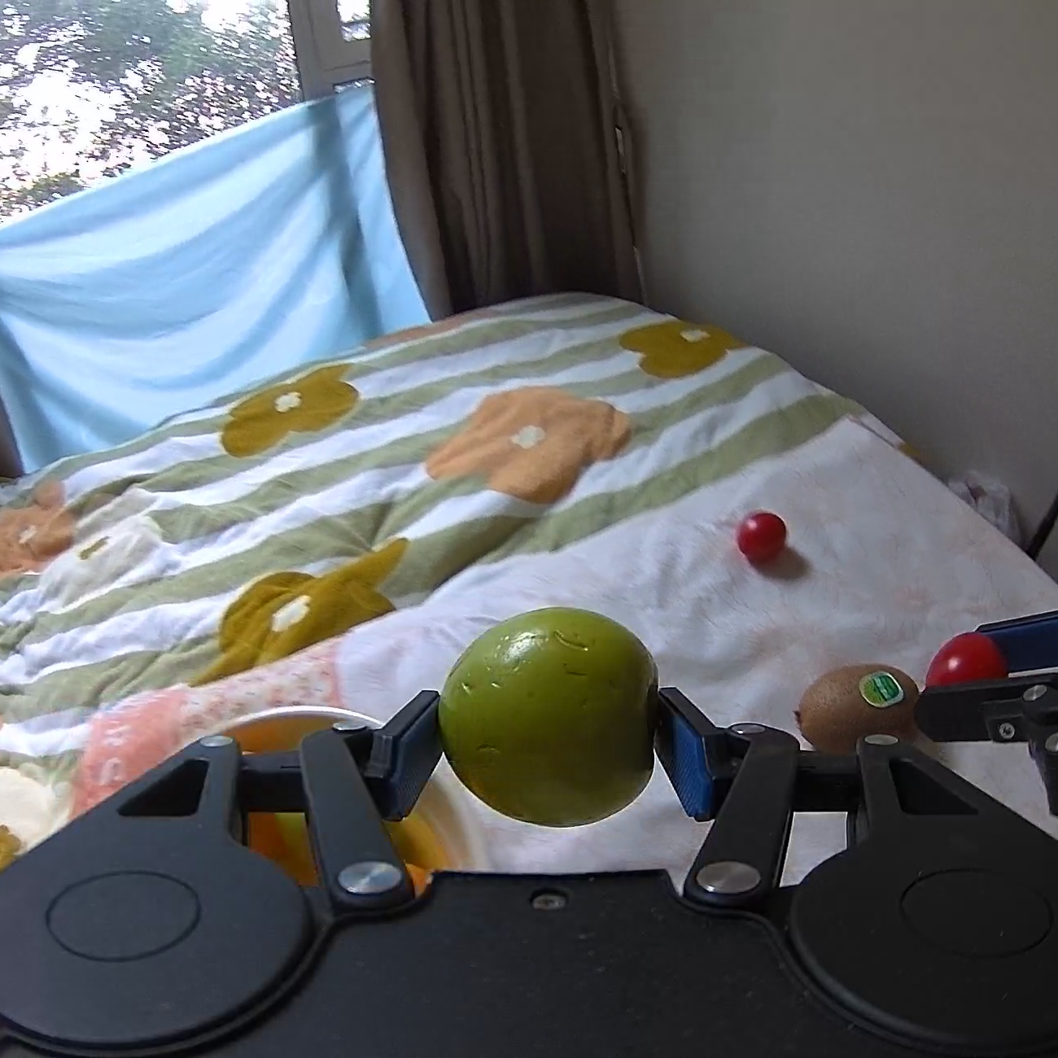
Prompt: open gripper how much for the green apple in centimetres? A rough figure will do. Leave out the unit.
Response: 5

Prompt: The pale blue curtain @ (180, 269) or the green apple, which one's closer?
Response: green apple

